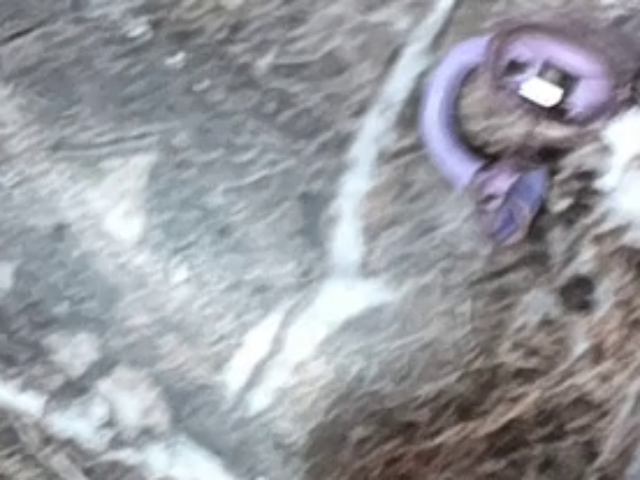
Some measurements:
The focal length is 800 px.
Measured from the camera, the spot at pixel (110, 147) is 0.127 metres away.
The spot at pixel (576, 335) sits 0.106 metres from the camera.
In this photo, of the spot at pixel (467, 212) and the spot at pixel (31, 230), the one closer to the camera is the spot at pixel (467, 212).
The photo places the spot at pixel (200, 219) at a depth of 0.123 metres.
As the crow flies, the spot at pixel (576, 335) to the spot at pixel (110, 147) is 0.078 metres.
